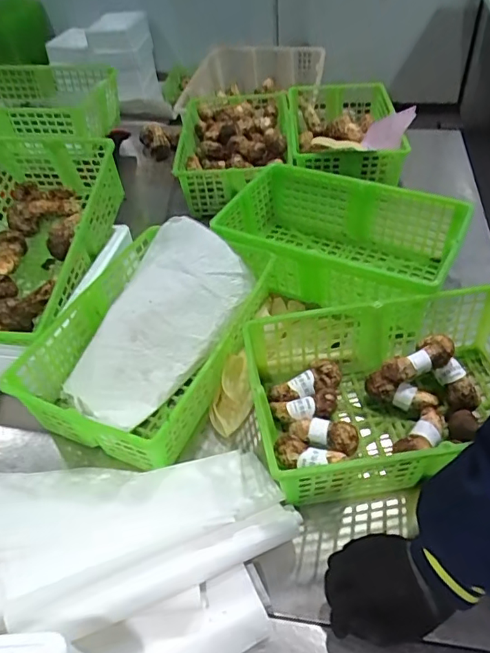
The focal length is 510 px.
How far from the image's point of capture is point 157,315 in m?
0.680

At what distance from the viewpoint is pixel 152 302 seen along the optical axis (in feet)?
2.265

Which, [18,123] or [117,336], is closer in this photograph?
[117,336]

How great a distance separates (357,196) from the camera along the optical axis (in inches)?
32.12

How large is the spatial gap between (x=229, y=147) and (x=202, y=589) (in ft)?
2.539

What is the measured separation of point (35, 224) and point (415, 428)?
0.631 m

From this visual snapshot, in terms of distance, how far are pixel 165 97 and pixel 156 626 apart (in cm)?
208.1

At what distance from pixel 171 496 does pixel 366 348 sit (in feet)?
1.031

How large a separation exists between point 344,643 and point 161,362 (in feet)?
1.236

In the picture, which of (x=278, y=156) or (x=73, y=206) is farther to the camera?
(x=278, y=156)

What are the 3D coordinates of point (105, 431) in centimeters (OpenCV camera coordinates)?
(-14.5, 10.9, 53.1)

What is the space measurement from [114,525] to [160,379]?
8.16 inches

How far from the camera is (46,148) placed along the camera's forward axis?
79.1 cm

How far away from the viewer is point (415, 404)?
61.4cm

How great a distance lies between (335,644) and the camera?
1.561 feet

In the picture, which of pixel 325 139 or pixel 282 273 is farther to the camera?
pixel 325 139

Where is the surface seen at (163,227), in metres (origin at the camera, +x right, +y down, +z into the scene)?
(-0.121, -0.146, 0.755)

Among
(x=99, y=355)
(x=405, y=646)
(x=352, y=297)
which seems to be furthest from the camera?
(x=352, y=297)

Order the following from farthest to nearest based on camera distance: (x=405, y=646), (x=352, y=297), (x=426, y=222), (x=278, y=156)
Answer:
(x=278, y=156)
(x=426, y=222)
(x=352, y=297)
(x=405, y=646)

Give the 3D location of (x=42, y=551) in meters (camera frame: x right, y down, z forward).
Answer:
(-0.195, 0.217, 0.494)

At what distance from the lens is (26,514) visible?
21.51 inches

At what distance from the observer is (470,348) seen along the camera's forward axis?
2.260 feet

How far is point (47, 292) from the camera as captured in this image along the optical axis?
2.253 feet
